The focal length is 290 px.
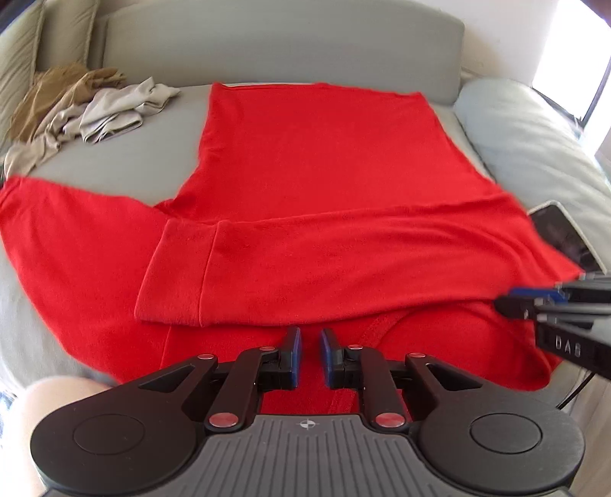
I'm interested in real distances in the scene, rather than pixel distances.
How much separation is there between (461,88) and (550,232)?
0.449 metres

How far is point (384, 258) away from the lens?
0.205 metres

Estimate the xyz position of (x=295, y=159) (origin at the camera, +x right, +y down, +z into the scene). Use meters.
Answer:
(-0.014, -0.121, 0.302)

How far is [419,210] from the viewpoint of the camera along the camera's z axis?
0.254 metres

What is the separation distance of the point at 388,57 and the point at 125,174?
1.793 feet

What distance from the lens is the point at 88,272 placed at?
172 millimetres

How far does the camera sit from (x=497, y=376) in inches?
6.29

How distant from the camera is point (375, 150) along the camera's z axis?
33.5cm

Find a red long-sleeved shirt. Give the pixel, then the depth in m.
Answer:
(325, 161), 0.306 m

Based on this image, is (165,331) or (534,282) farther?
(534,282)

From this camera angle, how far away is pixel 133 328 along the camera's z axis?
5.79 inches

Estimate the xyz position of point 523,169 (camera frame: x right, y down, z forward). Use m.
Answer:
(0.339, -0.154, 0.330)

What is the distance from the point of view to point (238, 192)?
0.815ft

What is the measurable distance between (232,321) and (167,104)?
45.2cm

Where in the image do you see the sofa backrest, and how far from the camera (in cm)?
(267, 46), 45.4 cm

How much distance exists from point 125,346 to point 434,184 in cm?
33.5

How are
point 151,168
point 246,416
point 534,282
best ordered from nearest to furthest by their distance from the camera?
point 246,416, point 534,282, point 151,168

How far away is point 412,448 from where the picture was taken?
49mm

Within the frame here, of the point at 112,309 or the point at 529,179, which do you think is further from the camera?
the point at 529,179
